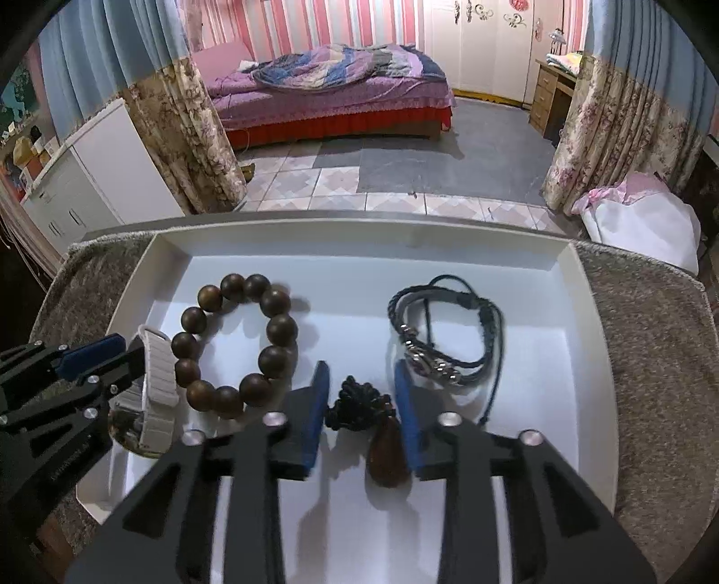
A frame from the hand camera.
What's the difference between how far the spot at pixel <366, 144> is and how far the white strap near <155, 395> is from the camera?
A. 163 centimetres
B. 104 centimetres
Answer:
A
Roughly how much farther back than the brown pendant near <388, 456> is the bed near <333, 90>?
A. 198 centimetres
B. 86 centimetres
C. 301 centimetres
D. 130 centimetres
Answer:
D
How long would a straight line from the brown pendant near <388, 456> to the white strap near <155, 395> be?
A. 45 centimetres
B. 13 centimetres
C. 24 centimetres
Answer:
B
